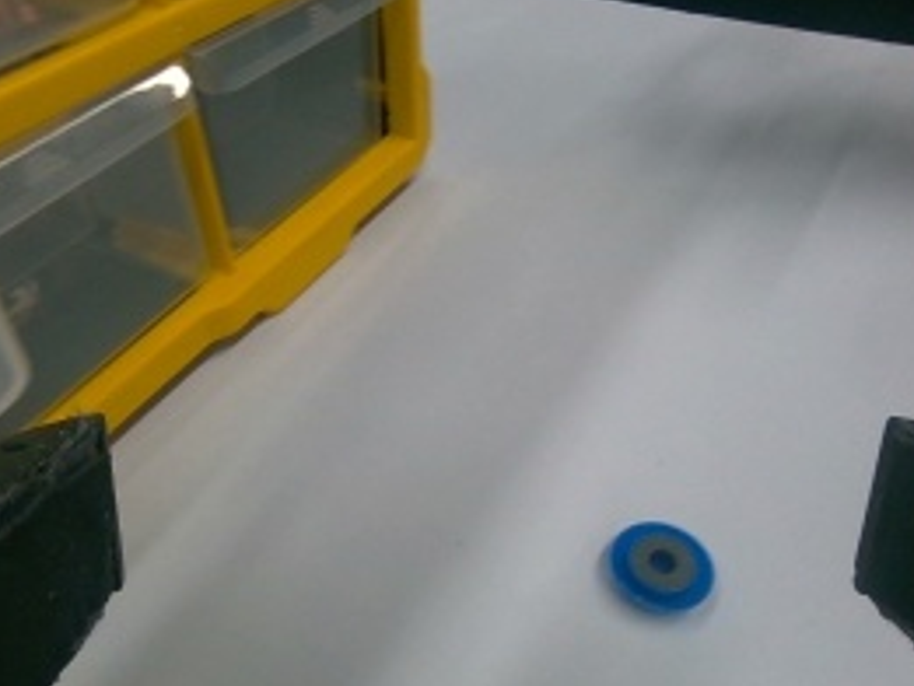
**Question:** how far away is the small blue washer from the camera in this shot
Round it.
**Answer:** 22 cm

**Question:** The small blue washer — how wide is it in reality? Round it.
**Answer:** 3 cm

